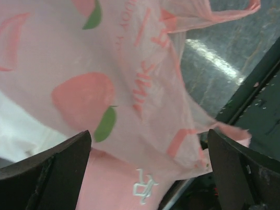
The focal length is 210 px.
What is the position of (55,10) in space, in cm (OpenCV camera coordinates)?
(-9.3, -10.4, 23.1)

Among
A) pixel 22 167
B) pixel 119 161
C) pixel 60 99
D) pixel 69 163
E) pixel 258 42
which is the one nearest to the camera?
pixel 22 167

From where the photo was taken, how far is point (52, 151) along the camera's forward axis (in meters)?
0.103

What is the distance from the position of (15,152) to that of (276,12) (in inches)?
19.00

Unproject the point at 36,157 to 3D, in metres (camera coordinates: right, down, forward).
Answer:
(-0.048, 0.025, 0.097)

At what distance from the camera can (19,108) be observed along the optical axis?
0.329 m

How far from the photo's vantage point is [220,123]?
341 mm

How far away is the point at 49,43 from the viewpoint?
22.8 centimetres

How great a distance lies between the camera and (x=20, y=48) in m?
0.226

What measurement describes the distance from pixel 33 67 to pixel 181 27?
221mm

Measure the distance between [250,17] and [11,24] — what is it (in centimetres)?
34.1

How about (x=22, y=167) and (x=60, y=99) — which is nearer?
(x=22, y=167)

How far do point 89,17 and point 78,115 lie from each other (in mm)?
102

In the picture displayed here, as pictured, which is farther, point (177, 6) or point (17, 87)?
point (177, 6)

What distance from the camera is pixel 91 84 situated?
219 millimetres

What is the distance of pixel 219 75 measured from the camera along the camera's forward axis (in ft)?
1.127

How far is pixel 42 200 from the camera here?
84 mm
